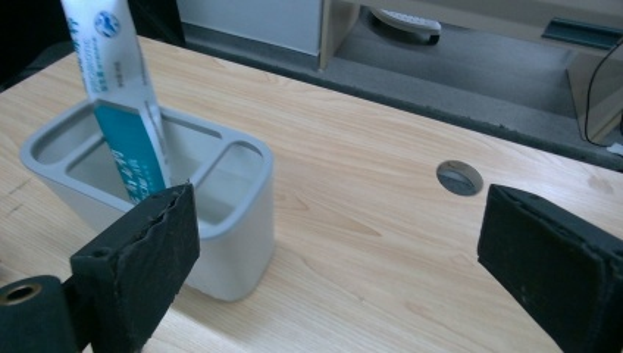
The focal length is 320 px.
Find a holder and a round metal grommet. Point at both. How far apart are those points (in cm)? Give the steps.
Holder: at (244, 221), depth ≈ 17.7 cm
Round metal grommet: at (459, 177), depth ≈ 36.0 cm
Difference across the image ≈ 20.5 cm
Depth difference = 36.0 - 17.7 = 18.3 cm
Total distance = √(difference across the image² + depth difference²) = √(20.5² + 18.3²) = 27.5 cm
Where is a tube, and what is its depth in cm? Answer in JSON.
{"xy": [122, 111], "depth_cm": 19.5}
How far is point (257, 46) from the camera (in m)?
1.54
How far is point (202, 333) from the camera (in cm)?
23.6
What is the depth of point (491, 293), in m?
0.27
